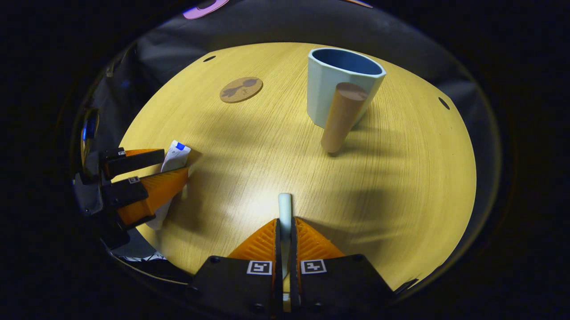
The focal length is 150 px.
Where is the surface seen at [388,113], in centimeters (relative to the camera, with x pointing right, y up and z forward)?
(16.8, 9.4, 17.4)

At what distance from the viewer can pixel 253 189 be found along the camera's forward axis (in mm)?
154

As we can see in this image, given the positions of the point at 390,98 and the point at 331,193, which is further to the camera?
the point at 390,98

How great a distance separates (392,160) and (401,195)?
53 mm

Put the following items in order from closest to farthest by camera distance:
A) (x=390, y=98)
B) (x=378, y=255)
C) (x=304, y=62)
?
(x=378, y=255) → (x=390, y=98) → (x=304, y=62)

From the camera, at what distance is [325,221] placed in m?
0.134

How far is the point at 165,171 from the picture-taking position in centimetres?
13.9

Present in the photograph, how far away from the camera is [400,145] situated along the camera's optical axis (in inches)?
6.04

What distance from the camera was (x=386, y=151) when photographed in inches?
6.01

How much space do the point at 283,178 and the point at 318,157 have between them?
48 millimetres

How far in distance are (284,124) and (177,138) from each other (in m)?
0.189

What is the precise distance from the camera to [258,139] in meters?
0.175

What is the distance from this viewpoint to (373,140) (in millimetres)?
160

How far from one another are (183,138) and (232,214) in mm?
168

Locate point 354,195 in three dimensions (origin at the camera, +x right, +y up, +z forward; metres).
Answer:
(0.075, -0.040, 0.140)

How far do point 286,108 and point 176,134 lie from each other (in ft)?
0.666

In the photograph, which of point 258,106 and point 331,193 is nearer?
point 331,193

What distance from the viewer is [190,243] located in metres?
0.134

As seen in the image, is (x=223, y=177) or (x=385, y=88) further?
(x=385, y=88)

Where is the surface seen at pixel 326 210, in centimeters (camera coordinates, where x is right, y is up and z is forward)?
(4.3, -5.6, 13.8)

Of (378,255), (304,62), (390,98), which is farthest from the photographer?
(304,62)

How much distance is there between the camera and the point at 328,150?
142mm

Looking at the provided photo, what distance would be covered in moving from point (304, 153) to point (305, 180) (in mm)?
36
